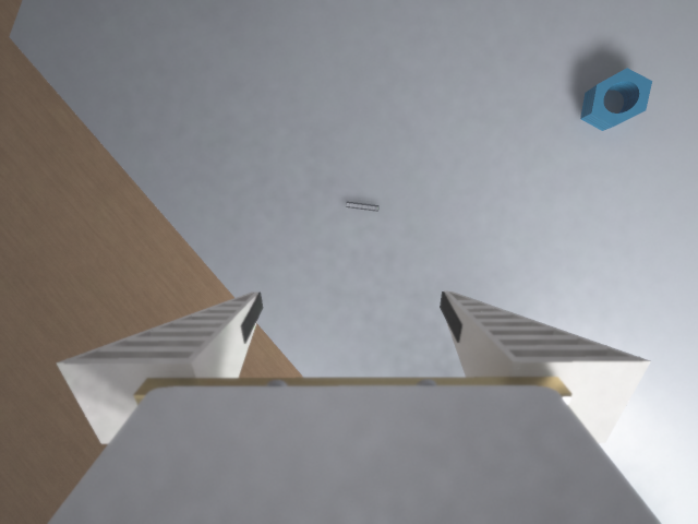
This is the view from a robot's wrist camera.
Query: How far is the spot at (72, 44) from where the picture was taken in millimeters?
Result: I'd say 332 mm.
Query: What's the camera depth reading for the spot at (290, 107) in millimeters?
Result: Somewhere near 282 mm.
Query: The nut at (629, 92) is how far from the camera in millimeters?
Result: Approximately 209 mm.
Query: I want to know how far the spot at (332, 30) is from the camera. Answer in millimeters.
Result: Its depth is about 259 mm.
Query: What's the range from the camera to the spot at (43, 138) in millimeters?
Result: The camera is 1531 mm from the spot at (43, 138).
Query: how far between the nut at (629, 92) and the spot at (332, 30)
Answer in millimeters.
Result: About 237 mm, straight-line.
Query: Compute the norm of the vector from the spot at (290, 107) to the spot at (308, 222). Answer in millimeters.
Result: About 111 mm apart.
